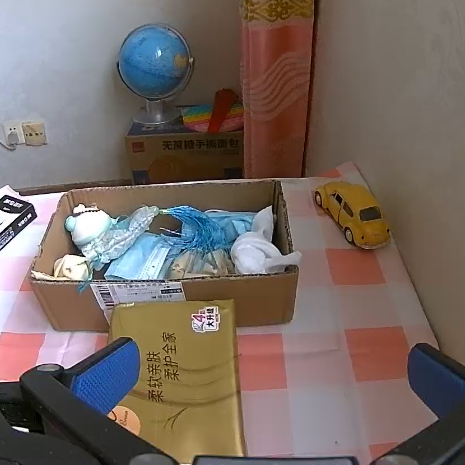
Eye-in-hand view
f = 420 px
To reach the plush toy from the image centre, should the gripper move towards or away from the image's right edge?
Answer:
away from
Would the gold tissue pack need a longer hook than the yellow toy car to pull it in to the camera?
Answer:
no
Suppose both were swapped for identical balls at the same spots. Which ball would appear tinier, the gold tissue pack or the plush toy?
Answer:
the plush toy
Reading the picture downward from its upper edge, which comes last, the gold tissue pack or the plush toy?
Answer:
the gold tissue pack
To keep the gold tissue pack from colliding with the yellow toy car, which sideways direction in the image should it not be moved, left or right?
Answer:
right
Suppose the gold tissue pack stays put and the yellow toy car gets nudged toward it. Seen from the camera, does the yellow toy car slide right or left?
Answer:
left
